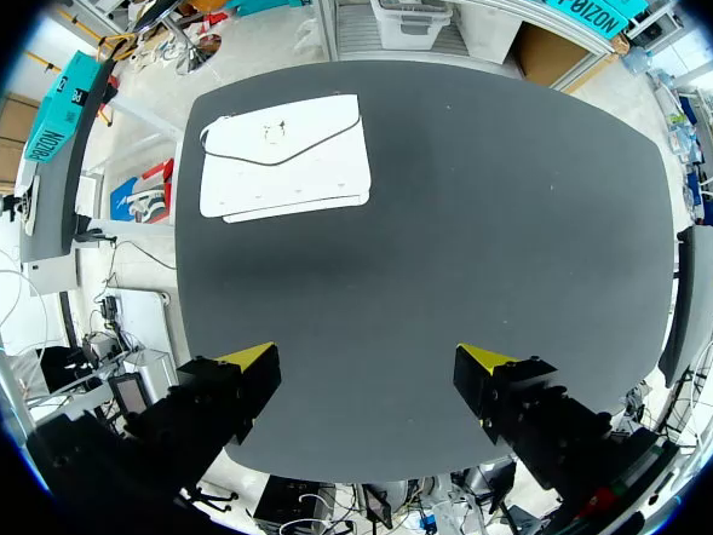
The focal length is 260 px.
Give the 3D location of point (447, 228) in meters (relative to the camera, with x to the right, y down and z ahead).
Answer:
(0.114, -0.049, 0.305)

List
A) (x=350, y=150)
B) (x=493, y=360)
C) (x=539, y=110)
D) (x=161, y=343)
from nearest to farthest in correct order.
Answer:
1. (x=493, y=360)
2. (x=350, y=150)
3. (x=539, y=110)
4. (x=161, y=343)

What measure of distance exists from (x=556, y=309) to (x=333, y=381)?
353 mm

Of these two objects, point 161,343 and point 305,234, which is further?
point 161,343

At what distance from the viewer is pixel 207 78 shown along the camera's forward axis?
101.6 centimetres

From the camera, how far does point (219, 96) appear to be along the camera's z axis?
11.95 inches

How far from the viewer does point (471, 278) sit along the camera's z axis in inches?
12.15

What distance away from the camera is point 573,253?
0.977 ft

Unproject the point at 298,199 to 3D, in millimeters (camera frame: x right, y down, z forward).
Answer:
(-60, -70, 253)

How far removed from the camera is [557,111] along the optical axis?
0.280 m

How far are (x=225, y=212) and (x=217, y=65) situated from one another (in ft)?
5.031

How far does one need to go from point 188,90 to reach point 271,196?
5.236ft

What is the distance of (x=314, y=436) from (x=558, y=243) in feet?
1.577

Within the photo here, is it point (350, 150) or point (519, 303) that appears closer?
point (350, 150)

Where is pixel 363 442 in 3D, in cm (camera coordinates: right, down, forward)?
(0.9, 27.5, 33.4)

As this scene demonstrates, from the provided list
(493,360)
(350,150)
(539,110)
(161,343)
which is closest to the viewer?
(493,360)

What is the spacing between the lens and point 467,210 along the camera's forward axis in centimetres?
30.2

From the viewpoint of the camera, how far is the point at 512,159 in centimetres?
29.3

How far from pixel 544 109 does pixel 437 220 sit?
0.298 meters

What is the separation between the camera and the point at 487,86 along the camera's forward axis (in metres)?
0.286

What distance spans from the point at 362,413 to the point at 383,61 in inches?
20.56

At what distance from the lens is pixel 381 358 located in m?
0.321

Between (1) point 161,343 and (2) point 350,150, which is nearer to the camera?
(2) point 350,150
